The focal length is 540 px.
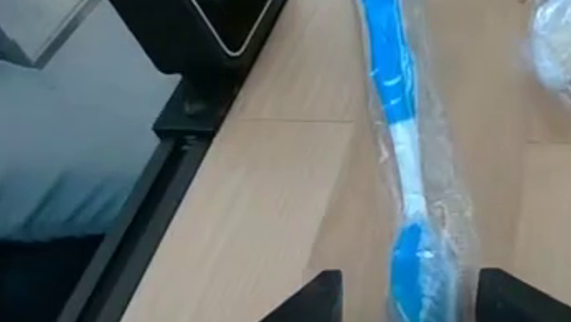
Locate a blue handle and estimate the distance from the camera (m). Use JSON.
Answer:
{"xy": [396, 83], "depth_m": 0.148}

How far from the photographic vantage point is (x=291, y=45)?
0.19 m

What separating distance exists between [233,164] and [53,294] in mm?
562

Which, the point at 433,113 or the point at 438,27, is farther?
the point at 438,27

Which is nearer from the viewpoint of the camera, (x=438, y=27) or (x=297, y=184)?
(x=297, y=184)

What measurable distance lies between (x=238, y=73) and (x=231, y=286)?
0.07 m

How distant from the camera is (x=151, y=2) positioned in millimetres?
158

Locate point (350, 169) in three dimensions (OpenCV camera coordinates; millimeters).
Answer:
(18, 2, 143)

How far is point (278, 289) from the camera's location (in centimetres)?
12.7

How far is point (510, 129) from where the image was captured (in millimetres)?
132

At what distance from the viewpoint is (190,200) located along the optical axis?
156 mm

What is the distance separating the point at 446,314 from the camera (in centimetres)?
10.5

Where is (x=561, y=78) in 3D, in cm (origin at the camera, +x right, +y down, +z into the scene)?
(7.2, -2.2, 13.2)

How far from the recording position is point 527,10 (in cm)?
15.8

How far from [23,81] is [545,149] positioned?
672 mm

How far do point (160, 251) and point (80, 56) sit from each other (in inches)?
71.53

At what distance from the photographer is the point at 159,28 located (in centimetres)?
16.5

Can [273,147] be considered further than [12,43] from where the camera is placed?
No
